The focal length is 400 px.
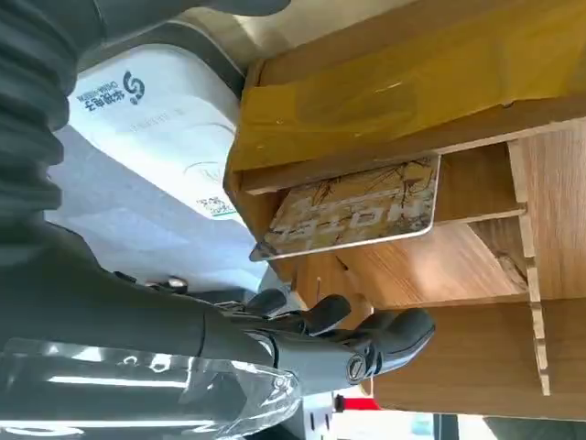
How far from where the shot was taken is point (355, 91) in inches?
5.75

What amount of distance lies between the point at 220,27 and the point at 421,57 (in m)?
0.09

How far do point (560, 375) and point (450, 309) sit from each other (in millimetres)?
65

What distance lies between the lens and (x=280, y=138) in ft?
0.51

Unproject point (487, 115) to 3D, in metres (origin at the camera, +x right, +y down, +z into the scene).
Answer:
(0.058, -0.031, 0.114)

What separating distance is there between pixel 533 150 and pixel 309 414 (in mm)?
1140

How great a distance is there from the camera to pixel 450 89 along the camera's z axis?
123mm

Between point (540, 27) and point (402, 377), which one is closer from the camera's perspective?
point (540, 27)

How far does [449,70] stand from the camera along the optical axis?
0.13 meters

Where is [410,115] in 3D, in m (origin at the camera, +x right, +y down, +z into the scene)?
(0.039, -0.035, 0.128)

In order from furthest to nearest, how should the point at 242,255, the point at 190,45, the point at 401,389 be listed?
the point at 242,255, the point at 401,389, the point at 190,45

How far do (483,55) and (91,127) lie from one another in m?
0.18

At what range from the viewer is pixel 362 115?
0.14 metres

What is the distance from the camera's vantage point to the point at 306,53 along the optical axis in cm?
17.0

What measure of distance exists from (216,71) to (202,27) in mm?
18

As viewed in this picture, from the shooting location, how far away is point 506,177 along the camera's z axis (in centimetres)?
13.1

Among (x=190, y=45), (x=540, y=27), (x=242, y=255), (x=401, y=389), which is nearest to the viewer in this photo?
(x=540, y=27)

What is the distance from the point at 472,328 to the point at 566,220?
0.08 metres

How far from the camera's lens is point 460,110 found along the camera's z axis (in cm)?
11.9

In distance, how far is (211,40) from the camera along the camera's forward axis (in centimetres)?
17.4

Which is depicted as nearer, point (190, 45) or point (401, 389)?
point (190, 45)

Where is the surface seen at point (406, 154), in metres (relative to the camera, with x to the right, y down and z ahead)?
(0.036, -0.021, 0.124)
